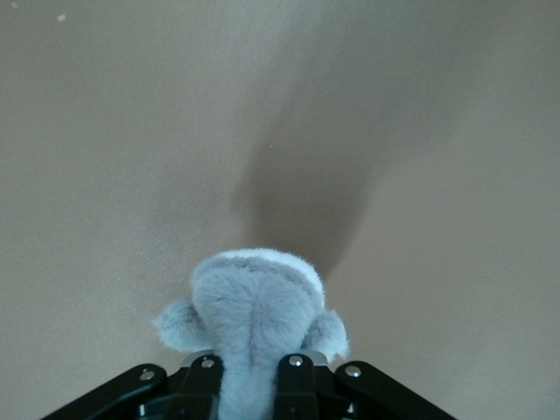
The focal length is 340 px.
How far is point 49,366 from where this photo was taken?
0.243m

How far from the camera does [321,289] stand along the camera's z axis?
0.167 metres

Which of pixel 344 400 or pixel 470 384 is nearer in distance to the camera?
pixel 344 400

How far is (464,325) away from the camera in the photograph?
0.260m

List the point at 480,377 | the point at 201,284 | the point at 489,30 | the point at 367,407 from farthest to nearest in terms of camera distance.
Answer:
the point at 480,377 > the point at 489,30 > the point at 201,284 > the point at 367,407

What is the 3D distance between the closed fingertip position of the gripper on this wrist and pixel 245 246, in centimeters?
7.8

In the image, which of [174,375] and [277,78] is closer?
[174,375]

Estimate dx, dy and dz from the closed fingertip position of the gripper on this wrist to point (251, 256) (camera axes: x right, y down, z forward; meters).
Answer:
(-0.004, -0.037, 0.003)

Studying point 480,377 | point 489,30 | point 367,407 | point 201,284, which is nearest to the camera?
point 367,407

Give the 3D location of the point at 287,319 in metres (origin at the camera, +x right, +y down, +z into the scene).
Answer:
(0.002, 0.043, 0.135)

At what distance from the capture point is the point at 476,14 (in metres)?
0.194

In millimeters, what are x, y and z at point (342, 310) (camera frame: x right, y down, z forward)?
(45, 73, 250)

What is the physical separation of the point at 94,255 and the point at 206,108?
12.6 centimetres

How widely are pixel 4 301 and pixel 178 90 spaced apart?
0.609 feet

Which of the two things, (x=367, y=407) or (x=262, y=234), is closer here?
(x=367, y=407)

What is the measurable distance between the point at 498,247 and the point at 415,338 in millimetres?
92

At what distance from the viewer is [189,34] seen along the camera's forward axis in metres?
0.190

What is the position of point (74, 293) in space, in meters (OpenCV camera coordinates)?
(-0.143, 0.057, 0.232)

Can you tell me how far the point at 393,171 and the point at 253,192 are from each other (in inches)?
3.63

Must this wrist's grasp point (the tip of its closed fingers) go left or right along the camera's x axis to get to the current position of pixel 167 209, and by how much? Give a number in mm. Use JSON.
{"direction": "left", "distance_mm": 64}

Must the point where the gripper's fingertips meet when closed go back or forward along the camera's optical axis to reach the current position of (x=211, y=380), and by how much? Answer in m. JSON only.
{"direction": "back", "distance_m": 0.057}

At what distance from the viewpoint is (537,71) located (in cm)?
20.5

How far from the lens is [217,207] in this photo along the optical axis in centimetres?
22.2

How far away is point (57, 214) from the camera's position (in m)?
0.218

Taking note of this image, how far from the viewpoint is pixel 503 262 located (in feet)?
0.805

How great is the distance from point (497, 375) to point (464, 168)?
0.183 metres

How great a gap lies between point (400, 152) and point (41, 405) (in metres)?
0.317
